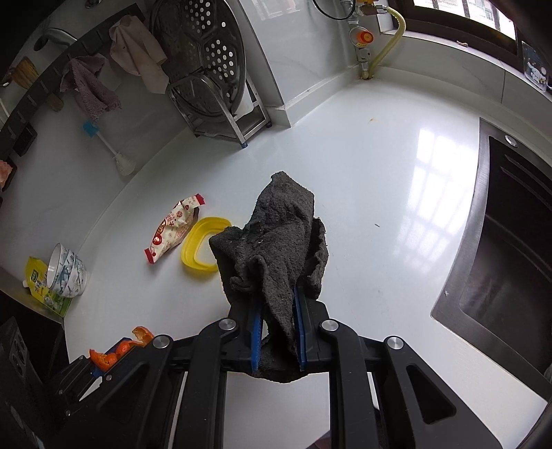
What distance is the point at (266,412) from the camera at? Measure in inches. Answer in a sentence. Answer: The point at (266,412) sits 5.7 inches from the camera.
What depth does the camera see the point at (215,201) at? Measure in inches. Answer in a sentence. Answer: The point at (215,201) appears at a camera distance of 12.4 inches.
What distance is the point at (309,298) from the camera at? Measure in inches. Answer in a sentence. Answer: The camera depth at the point at (309,298) is 3.6 inches.
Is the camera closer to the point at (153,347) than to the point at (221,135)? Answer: yes
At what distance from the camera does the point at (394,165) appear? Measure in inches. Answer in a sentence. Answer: Looking through the camera, the point at (394,165) is about 9.5 inches away.
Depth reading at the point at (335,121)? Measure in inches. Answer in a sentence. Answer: In camera coordinates, the point at (335,121) has a depth of 13.0 inches.
